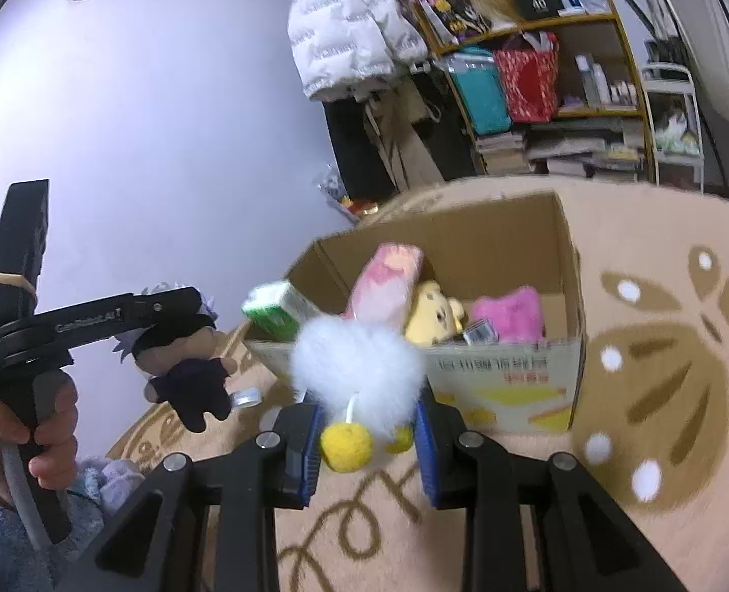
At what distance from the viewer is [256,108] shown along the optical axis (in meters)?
1.083

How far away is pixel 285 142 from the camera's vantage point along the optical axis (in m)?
1.190

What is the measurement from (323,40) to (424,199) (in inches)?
25.86

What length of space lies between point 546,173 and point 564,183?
0.695 meters

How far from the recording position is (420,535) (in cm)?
16.6

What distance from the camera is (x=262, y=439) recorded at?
0.246 ft

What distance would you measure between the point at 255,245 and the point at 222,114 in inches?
22.68

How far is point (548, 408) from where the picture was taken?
15.6 centimetres

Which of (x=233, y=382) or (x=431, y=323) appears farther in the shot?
(x=233, y=382)

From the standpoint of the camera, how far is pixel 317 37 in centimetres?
73.2

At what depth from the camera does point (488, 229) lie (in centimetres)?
24.3

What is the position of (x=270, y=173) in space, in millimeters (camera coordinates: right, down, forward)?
(-389, -505, 1193)

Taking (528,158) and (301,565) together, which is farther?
(528,158)

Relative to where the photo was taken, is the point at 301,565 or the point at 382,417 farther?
the point at 301,565

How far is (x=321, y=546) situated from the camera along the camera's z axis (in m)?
0.181

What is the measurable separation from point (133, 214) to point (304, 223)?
0.732 metres

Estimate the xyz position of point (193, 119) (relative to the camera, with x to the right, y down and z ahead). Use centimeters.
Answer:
(-66.6, -68.7, 95.3)
